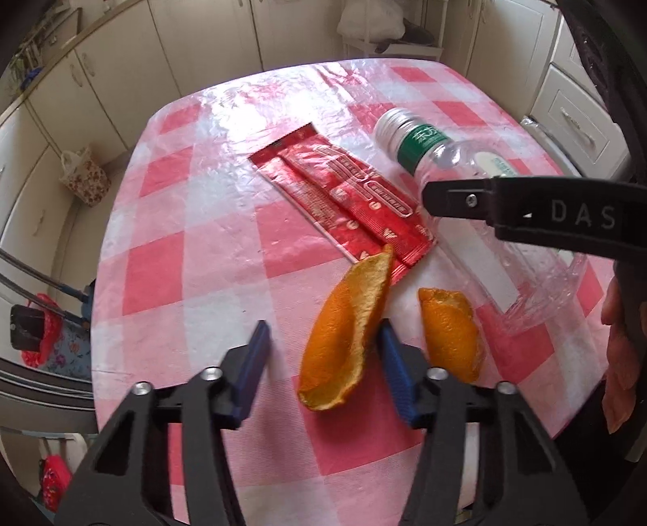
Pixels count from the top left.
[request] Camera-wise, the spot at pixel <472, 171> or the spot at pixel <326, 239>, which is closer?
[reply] The spot at pixel <472, 171>
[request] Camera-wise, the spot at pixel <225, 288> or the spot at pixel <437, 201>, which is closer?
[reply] The spot at pixel <437, 201>
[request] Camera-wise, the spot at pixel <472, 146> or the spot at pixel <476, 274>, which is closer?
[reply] The spot at pixel <472, 146>
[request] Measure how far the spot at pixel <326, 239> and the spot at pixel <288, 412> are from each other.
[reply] Roughly 0.10 metres
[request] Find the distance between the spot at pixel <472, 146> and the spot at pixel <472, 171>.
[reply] Roughly 0.03 metres
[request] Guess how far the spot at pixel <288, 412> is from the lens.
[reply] Roughly 0.11 metres
